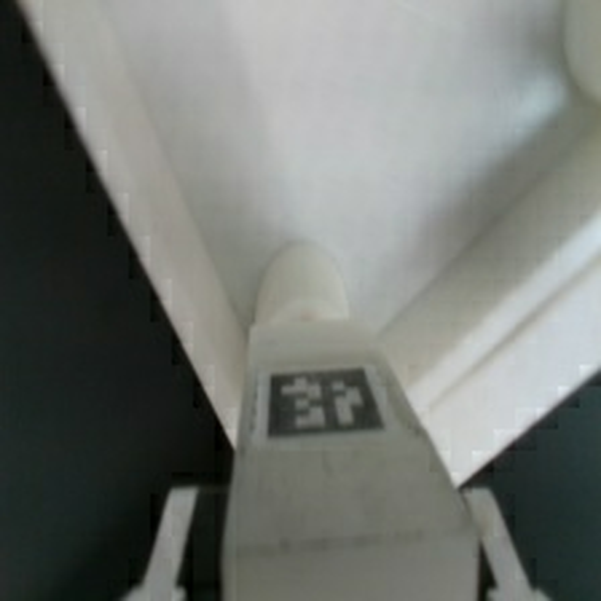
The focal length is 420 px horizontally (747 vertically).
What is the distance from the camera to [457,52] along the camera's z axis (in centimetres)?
13.6

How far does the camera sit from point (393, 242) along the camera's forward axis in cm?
15.0

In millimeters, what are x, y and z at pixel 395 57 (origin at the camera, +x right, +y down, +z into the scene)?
(29, -43, 135)

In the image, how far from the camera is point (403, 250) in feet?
0.495

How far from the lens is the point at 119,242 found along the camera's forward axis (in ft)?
0.474

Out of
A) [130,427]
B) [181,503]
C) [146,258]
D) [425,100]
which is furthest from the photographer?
[130,427]

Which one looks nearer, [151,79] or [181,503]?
[181,503]

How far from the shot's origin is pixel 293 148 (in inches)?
5.51

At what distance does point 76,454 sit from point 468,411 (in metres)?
0.143

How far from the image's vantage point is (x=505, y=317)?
0.426 feet

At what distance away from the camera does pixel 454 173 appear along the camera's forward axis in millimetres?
145

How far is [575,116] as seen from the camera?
5.64 inches

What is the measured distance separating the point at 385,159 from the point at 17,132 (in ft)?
0.389

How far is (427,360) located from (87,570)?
14.6 centimetres

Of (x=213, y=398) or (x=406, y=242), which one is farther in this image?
(x=406, y=242)

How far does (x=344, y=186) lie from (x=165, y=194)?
0.191 feet

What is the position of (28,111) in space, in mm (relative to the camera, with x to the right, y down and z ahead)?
(-87, -33, 133)

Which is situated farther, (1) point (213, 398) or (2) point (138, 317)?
(2) point (138, 317)

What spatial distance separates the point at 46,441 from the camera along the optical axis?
0.161 m

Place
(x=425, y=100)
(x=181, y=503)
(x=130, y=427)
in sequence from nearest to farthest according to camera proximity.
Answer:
1. (x=181, y=503)
2. (x=425, y=100)
3. (x=130, y=427)

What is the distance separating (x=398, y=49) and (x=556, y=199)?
5.9 centimetres

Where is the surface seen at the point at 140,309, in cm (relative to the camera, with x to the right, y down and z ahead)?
(-5.8, 0.3, 15.1)

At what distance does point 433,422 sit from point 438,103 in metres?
0.059
